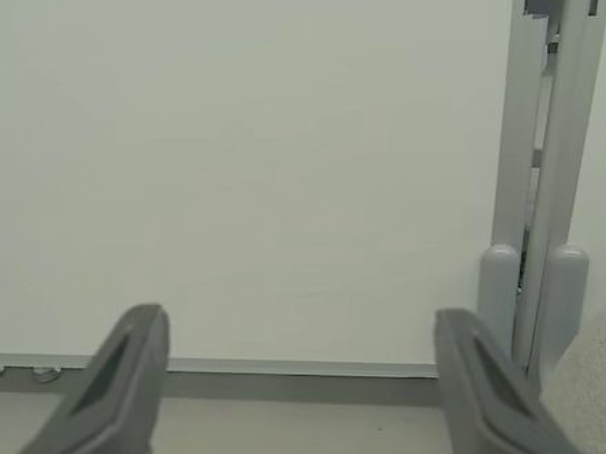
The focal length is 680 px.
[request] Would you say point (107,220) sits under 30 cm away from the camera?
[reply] no
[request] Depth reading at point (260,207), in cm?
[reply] 72.4
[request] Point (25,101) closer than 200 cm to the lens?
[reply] yes
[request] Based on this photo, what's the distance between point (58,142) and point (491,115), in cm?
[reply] 44.7
